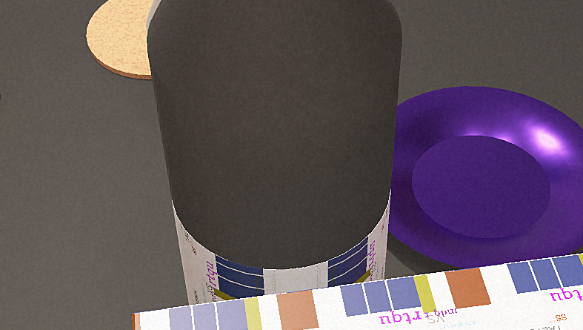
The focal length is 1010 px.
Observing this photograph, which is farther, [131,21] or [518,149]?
[131,21]

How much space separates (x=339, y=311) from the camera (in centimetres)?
29.9

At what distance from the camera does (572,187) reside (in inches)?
23.26

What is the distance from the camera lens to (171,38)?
32.8 centimetres

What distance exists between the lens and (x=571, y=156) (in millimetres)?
606

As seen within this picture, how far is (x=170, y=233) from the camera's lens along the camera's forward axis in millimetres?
587

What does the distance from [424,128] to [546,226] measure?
0.100 meters

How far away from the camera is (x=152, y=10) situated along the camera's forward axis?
1.842ft

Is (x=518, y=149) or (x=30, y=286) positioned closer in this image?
(x=30, y=286)

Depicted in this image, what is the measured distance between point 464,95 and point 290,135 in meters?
0.336

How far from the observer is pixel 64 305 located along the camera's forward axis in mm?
554

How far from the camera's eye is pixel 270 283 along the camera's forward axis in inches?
15.05

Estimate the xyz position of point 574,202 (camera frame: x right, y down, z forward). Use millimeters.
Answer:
(163, 22, 582)

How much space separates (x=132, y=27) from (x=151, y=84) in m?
0.058

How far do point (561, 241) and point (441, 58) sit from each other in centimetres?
17.6

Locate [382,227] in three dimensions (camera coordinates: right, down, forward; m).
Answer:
(0.036, 0.024, 0.398)

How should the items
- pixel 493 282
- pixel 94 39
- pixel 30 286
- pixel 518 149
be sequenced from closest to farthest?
pixel 493 282
pixel 30 286
pixel 518 149
pixel 94 39

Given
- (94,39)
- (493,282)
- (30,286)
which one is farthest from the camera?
(94,39)

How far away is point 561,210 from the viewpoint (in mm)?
581

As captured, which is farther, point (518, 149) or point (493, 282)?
point (518, 149)

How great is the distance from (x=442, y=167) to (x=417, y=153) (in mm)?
18

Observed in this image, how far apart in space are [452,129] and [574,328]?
0.345m

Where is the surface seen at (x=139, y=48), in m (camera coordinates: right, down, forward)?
(-0.104, -0.080, 0.693)
